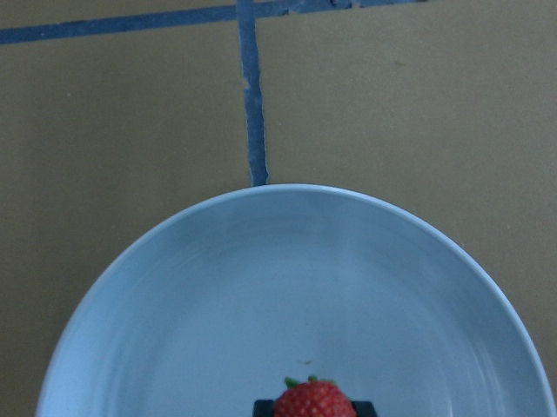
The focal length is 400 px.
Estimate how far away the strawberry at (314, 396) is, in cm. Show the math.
Physical size ≈ 2.1 cm
Edges: (280, 396), (345, 396)
Size in pixels = 345 − 280 = 65 px
Distance = focal length × physical size ÷ size in pixels = 400 × 2.1 ÷ 65 = 12.9 cm
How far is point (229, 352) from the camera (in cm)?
18.0
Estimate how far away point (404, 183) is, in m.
0.199
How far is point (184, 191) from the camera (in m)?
0.202
